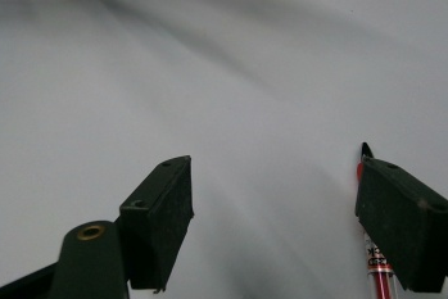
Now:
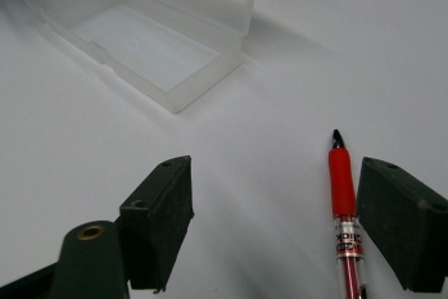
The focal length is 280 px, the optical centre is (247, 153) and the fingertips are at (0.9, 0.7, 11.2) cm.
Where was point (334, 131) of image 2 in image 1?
[362, 144]
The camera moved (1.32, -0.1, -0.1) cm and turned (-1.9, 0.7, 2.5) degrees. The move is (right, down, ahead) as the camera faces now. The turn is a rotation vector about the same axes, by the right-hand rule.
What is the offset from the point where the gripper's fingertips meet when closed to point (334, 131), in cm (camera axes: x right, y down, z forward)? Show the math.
Same point in image 1: (362, 144)
Lens distortion: small
Corrected for the turn = (362, 144) rotated by (1.9, -0.7, -2.5) degrees = (358, 130)
Parallax in x = 358 − 334 = 24 px
Pixels from centre = 358 − 247 = 111 px
Depth = (focal length × move right − pixels from centre × move ahead) / parallax = (280 × 1.32 − 111 × (-0.1)) / 24 = (369.6 − (-11.1)) / 24 = 380.7 / 24 = 15.9 cm
Right of the camera = (x − centre x) × depth / focal length = (334 − 247) × 15.9 / 280 = 4.9 cm
Down from the camera = (y − centre y) × depth / focal length = (131 − 153) × 15.9 / 280 = -1.2 cm
Offset = (right, down, depth) − fingertips = (4.9, -1.2, 15.9) − (0.9, 0.7, 11.2) = (4.0, -1.9, 4.7) cm
Would closing now pinch that exact spot? no
